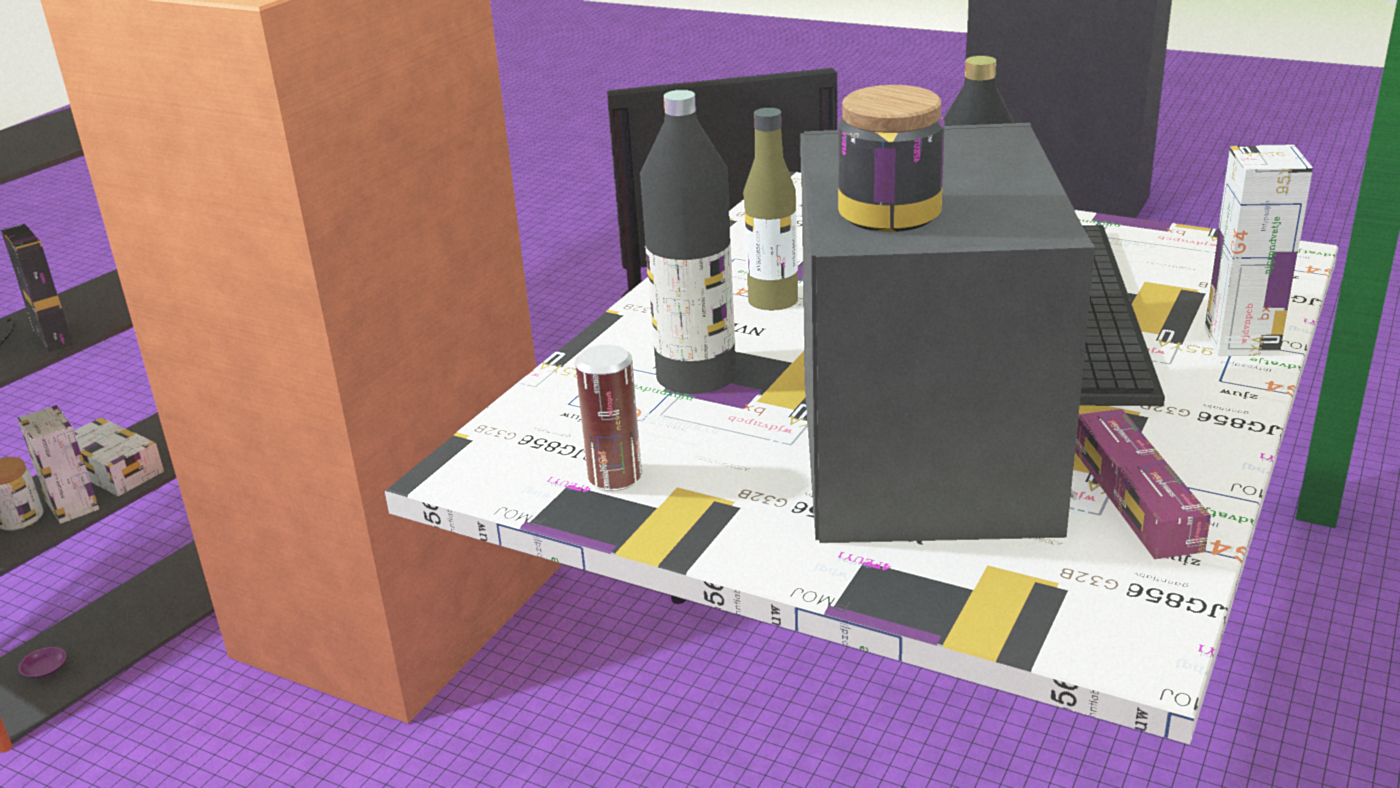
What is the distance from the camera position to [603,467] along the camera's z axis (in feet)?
4.275

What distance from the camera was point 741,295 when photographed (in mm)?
1673

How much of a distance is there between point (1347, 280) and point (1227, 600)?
4.985 feet

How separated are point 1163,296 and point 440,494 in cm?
86.0

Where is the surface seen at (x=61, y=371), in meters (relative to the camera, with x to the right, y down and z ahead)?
(-1.608, -0.057, 3.505)

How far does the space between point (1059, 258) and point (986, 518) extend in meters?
0.250

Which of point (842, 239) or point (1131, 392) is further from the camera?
point (1131, 392)

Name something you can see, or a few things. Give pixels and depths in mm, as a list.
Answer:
- bottle (688, 254): 1393 mm
- box (1257, 249): 1421 mm

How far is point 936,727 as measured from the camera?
7.403 feet

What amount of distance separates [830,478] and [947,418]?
11.3cm

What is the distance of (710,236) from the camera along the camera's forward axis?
54.75 inches

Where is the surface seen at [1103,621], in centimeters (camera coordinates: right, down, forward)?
(32.5, 18.3, 112.0)

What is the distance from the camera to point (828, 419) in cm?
116.7

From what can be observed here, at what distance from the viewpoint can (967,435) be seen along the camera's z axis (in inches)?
46.08

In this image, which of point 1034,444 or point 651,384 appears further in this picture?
point 651,384

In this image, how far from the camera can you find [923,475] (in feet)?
3.910

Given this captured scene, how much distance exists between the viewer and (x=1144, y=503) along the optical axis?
1.191 metres

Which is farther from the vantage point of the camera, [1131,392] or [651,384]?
[651,384]
